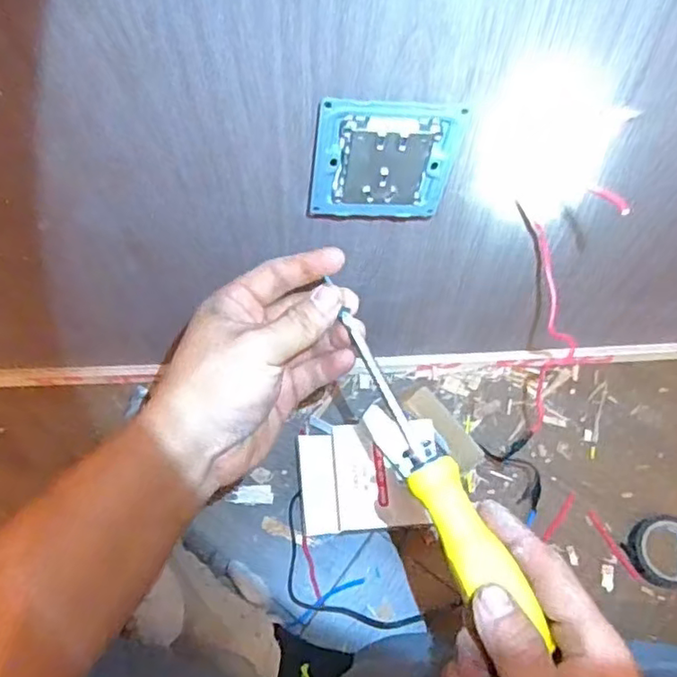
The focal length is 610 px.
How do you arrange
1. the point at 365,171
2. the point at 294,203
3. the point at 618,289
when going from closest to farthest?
the point at 365,171 → the point at 294,203 → the point at 618,289

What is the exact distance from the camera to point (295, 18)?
0.289 metres

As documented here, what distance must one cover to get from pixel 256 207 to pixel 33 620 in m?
0.268

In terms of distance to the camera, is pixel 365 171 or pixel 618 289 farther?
pixel 618 289

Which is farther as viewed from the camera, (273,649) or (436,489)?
(273,649)

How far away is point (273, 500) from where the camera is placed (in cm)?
58.7

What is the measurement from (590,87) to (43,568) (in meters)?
0.368

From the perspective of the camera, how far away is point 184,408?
31.0 cm

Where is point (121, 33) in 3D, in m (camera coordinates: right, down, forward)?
(-0.104, -0.146, 0.294)

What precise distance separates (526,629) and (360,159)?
0.848 ft

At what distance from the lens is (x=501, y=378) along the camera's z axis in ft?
2.115

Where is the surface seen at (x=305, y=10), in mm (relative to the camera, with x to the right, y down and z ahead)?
(-15, -153, 286)

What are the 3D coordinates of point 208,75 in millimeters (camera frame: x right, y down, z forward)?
(-68, -136, 318)

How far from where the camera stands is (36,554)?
0.274 m

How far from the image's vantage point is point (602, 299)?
55.8 centimetres

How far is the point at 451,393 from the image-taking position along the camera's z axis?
63.8cm

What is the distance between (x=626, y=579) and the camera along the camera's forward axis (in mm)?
562

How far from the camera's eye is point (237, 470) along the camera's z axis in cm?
33.8

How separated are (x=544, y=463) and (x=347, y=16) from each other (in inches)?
18.54

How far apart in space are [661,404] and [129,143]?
22.71 inches

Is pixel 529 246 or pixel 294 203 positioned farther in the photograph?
pixel 529 246

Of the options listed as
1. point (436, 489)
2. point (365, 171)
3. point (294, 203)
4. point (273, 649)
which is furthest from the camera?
point (273, 649)

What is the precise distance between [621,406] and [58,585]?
56.2 cm
